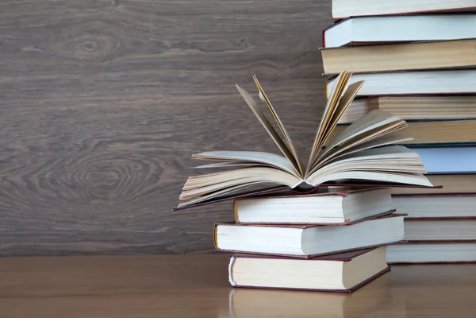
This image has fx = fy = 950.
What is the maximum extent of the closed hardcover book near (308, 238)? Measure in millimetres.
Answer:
200mm
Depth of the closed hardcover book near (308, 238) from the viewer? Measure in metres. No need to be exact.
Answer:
0.98m
